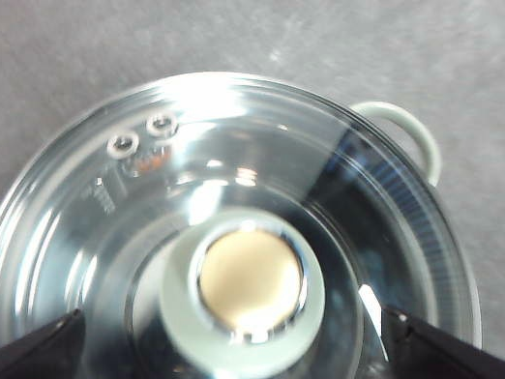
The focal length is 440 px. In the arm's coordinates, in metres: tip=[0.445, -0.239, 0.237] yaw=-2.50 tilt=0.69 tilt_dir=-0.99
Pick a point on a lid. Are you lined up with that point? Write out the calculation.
Lid: pixel (240, 308)
Going straight down, the gripper lands at: (230, 332)
Gap right in the image ≈ 0.004 m
Gap up in the image ≈ 0.008 m
Image right, in the arm's axes = (cos(yaw), sin(yaw)) = (cos(-2.50), sin(-2.50)) = (-0.801, -0.598)
Image up, in the arm's axes = (-sin(yaw), cos(yaw)) = (0.598, -0.801)
Move = gap right × image right + gap up × image up = 0.004 × (-0.801, -0.598) + 0.008 × (0.598, -0.801) = (0.002, -0.009) m
New position = tip + move = (0.445, -0.239) + (0.002, -0.009) = (0.447, -0.248) m
Length of the move = √(0.002² + (-0.009)²) = 0.009 m
Lined up (within 0.02 m)? 0.009 < 0.02, so yes
